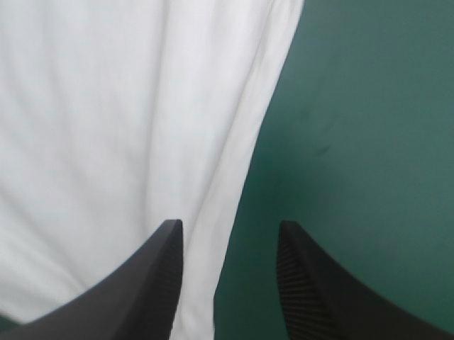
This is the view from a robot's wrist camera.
How far does the camera sit from the T-shirt at (106, 127), in mm?
Answer:
roughly 206 mm
how far to strafe and how far to raise or lower to aim at the T-shirt at (106, 127)
Report lengths in mm.
Answer:
left by 72 mm and up by 15 mm
